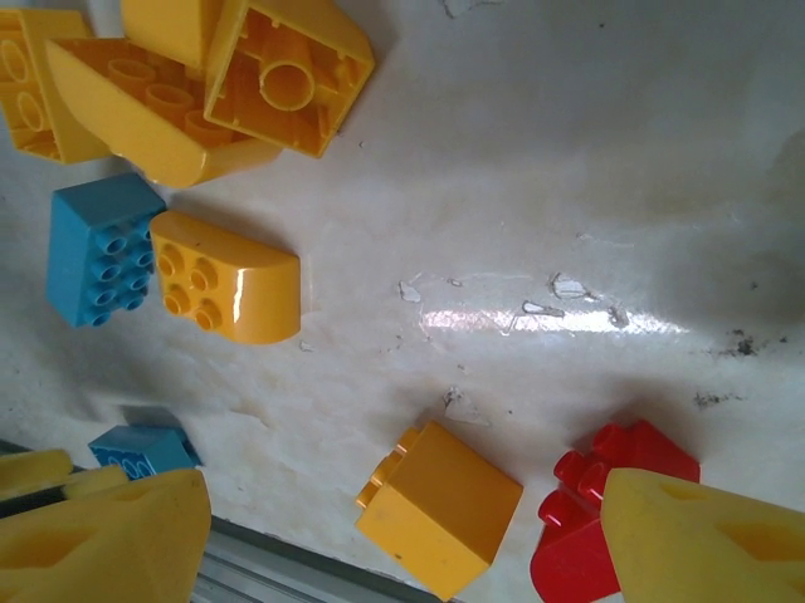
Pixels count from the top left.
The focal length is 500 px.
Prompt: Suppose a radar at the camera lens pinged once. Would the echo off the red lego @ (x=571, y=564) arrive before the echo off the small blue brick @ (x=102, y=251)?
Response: Yes

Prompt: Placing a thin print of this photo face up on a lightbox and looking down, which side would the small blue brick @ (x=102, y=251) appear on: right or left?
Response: Left

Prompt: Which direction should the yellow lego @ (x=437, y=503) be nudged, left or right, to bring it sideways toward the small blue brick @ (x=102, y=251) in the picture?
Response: Left

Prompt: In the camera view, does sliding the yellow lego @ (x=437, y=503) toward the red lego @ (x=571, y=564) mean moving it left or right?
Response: Right

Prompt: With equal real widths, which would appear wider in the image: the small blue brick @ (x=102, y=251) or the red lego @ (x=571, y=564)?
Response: The red lego

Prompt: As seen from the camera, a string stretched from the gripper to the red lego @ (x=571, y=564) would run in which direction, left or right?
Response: Right

